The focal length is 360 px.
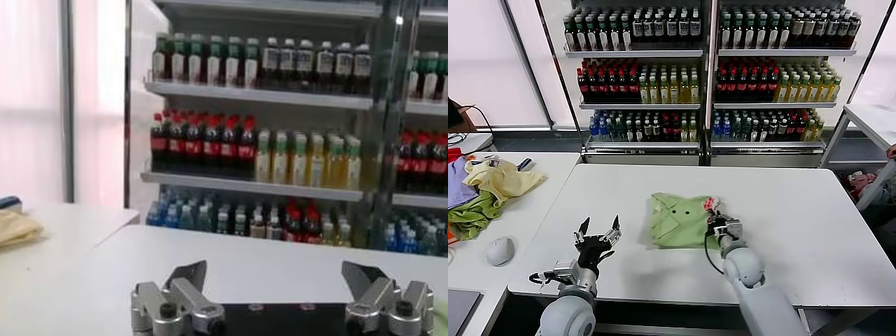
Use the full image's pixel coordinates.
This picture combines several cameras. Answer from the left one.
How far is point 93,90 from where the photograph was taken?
219.5cm

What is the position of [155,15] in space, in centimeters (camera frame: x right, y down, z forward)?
(-28.0, -63.3, 153.7)

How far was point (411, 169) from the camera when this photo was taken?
1.347 meters

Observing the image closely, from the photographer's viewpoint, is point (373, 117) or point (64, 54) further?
point (64, 54)

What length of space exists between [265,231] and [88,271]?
3.388 ft

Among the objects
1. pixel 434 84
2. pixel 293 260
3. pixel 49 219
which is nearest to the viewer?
pixel 293 260

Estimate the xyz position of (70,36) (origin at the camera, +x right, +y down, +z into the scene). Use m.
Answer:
(-0.846, -0.726, 2.075)

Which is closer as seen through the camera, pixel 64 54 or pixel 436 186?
pixel 436 186

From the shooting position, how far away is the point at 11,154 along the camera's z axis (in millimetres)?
2097

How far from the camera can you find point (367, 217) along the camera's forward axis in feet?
4.345

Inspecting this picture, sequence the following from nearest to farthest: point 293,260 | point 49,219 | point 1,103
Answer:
point 293,260 < point 49,219 < point 1,103

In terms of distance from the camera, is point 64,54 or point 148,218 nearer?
point 148,218

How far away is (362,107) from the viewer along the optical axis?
4.409ft

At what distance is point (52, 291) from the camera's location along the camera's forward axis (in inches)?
17.21

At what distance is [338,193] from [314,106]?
1.552ft

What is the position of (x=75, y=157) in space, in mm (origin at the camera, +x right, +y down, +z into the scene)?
(-904, -60, 2273)

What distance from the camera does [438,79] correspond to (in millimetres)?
1323

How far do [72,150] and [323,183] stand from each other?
153.5 centimetres

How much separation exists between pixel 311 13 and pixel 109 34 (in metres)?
1.237

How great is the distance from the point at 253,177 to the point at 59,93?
1.330 metres

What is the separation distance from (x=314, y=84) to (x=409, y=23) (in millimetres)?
387

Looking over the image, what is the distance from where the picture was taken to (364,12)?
1337 millimetres

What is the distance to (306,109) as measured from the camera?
5.404 ft
